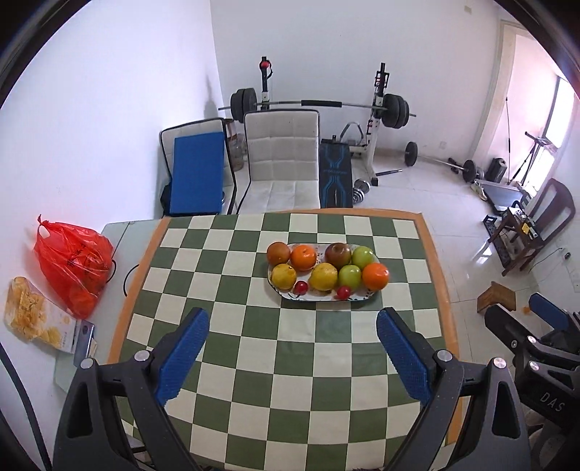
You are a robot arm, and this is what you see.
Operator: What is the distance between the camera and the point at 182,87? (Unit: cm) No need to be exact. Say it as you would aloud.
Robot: One hundred nine centimetres.
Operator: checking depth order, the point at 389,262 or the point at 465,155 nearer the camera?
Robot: The point at 389,262.
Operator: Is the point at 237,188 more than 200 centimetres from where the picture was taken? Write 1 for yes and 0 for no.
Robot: 0
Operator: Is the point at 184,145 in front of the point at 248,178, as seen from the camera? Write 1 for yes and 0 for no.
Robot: 1
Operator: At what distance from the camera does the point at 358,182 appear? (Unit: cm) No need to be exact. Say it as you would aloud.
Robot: One hundred seventy-six centimetres.
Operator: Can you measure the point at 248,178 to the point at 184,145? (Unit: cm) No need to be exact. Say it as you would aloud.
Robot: Forty-five centimetres.
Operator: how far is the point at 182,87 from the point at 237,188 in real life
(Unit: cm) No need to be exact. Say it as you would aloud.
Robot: Eighty-six centimetres.
